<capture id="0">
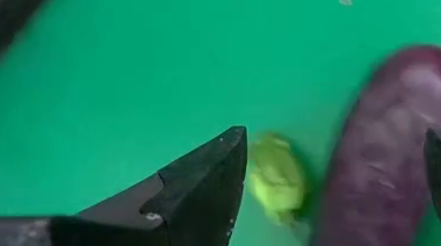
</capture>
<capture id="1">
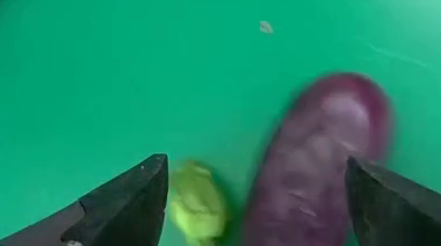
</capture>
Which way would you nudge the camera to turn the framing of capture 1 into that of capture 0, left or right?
left

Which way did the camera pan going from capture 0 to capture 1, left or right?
right

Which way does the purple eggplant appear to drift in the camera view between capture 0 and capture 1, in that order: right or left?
left

